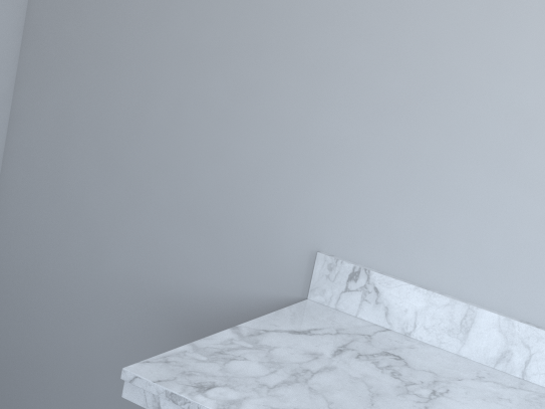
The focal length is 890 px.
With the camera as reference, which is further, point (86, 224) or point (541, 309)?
point (86, 224)

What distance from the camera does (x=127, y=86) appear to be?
2237mm

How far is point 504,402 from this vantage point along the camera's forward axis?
163 cm

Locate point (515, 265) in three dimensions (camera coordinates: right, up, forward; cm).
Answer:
(49, -12, 177)

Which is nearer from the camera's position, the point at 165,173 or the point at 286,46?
the point at 286,46

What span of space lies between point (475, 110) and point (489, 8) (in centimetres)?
21

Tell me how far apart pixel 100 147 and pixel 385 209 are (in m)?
0.80

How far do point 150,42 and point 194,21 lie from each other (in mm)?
140

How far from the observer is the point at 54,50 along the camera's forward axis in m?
2.35

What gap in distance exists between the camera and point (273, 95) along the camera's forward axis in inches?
79.7

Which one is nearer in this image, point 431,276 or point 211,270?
point 431,276

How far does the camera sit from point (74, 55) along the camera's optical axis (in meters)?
2.32

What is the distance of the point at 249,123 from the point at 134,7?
1.44 ft

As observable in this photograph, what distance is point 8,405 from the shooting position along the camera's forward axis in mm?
2537

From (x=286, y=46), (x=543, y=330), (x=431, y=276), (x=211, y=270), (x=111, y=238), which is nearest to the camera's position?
(x=543, y=330)

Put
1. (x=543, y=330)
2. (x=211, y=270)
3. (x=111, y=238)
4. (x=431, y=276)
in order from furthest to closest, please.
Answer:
1. (x=111, y=238)
2. (x=211, y=270)
3. (x=431, y=276)
4. (x=543, y=330)

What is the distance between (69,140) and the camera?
7.71 ft

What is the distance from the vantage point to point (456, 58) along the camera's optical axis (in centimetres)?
179

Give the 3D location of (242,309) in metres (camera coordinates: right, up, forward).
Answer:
(-0.07, -0.24, 2.12)

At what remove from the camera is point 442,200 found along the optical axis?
184 centimetres

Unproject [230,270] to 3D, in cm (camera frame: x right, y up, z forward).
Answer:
(-10, -15, 212)

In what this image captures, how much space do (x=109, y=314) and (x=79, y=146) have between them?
437 millimetres

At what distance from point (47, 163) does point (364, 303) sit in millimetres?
976
